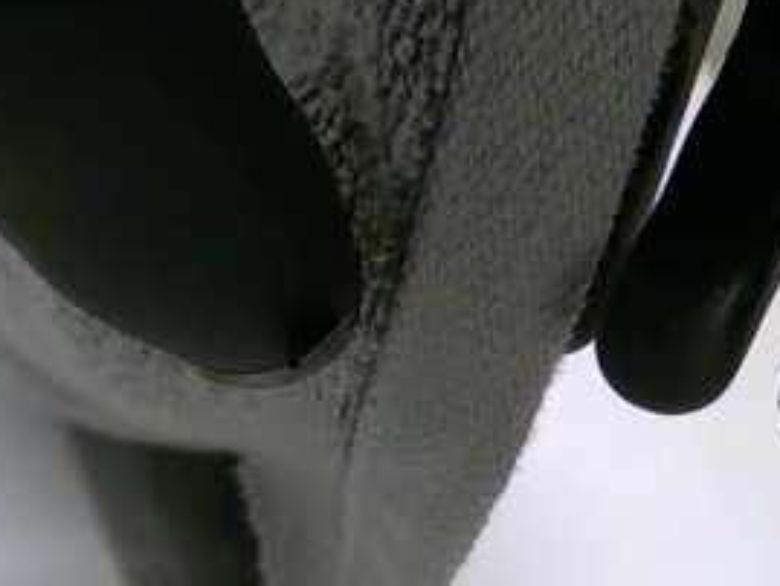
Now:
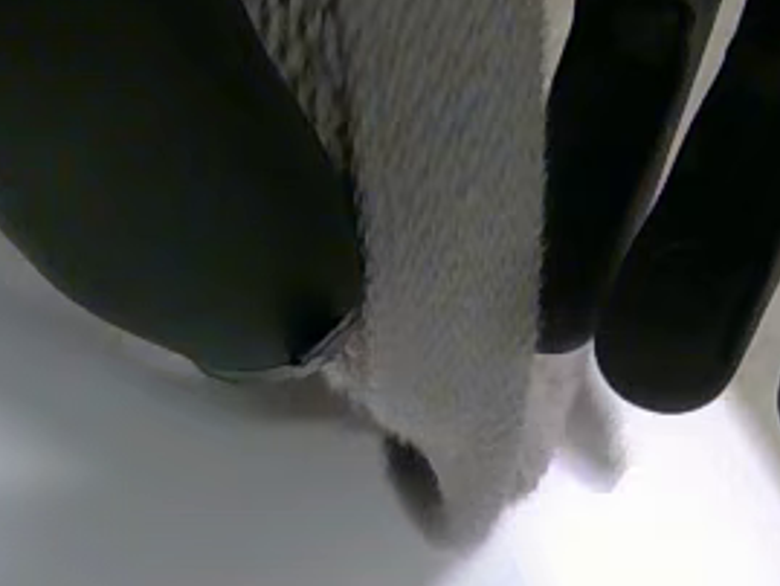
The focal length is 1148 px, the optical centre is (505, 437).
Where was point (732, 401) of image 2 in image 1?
out of view
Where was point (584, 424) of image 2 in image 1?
hidden
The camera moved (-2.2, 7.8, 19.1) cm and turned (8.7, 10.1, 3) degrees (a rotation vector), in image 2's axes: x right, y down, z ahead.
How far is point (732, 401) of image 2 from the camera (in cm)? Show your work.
Same point in image 1: out of view, so can't triangulate
Depth ~ 57.7 cm
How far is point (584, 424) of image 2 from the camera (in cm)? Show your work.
Same point in image 1: hidden, so can't triangulate
Depth ~ 41.4 cm
